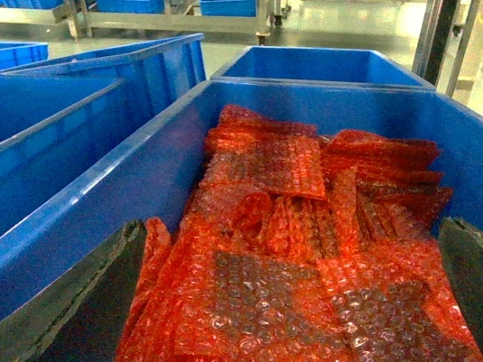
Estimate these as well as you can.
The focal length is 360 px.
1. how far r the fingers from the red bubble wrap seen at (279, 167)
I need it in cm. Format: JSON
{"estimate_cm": 33.7}
